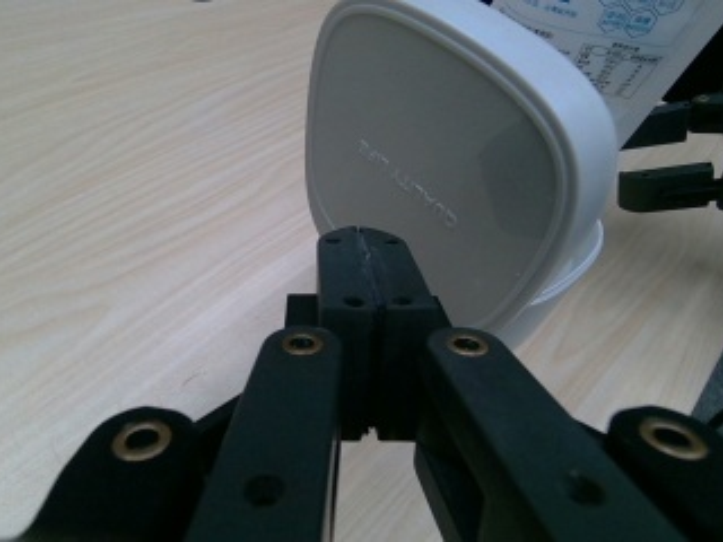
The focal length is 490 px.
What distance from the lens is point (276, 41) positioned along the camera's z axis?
1.403 feet

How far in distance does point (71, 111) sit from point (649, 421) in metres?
0.371

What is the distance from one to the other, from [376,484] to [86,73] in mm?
349

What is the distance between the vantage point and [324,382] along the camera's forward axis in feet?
0.225

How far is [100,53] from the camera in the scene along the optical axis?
0.371m

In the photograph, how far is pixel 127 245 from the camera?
0.262 metres

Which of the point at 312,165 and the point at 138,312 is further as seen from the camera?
the point at 138,312

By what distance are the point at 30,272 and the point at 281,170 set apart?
159 mm

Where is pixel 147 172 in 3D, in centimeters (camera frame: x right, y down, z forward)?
(-13.5, -6.2, 29.9)

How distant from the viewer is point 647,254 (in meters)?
0.341

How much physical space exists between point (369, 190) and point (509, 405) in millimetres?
72

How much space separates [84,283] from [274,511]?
0.237 m

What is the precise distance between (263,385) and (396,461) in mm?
169

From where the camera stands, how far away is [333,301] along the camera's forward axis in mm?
88

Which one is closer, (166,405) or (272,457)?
(272,457)

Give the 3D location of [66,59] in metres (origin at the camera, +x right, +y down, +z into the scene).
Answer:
(-0.226, -0.162, 0.357)

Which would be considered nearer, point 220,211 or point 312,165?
point 312,165

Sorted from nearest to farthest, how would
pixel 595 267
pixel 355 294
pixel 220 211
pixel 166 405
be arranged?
1. pixel 355 294
2. pixel 166 405
3. pixel 220 211
4. pixel 595 267

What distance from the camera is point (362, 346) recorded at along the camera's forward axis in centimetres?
8.7

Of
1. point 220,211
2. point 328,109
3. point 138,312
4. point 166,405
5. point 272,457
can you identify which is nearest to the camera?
point 272,457

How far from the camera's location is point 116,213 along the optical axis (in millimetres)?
274

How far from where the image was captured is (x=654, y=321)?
303 millimetres

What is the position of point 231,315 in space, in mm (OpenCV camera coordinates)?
(-67, 23, 248)
